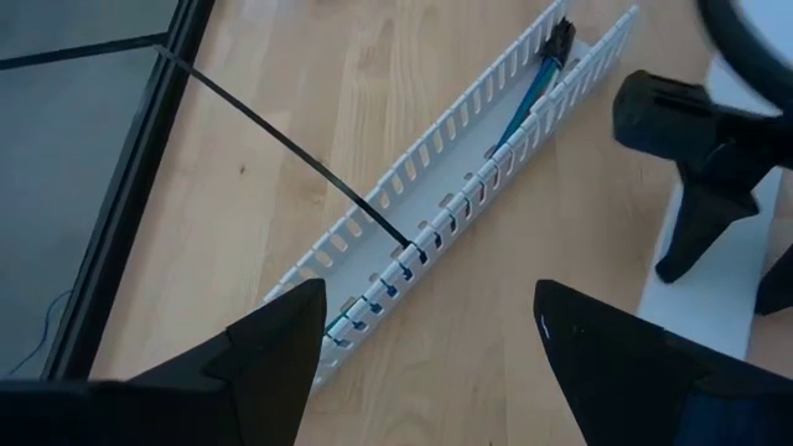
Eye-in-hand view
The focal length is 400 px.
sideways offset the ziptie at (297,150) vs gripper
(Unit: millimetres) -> Roughly 96 mm to the left.
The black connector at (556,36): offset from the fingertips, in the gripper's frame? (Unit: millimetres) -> Shift 115 mm to the right, 90 mm up and 255 mm forward.
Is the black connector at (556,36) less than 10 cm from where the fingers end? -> No
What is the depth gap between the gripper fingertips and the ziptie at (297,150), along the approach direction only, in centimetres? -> 24.1 cm or so.
